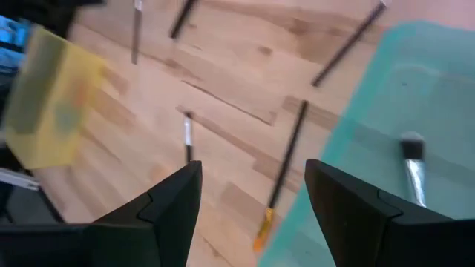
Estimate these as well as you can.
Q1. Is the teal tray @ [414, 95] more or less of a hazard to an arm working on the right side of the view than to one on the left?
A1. more

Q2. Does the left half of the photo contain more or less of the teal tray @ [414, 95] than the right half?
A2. less

